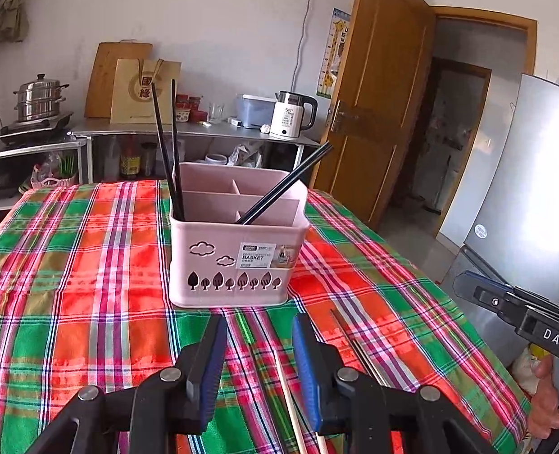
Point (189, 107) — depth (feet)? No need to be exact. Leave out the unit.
5
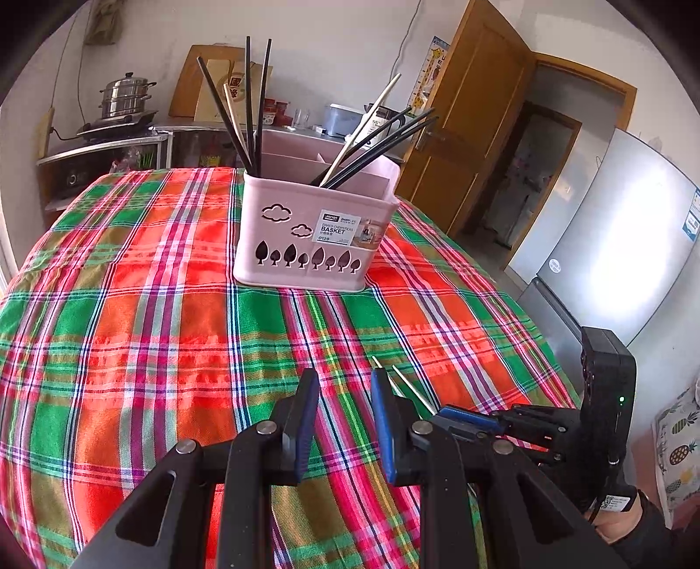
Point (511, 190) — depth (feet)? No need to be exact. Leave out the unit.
10
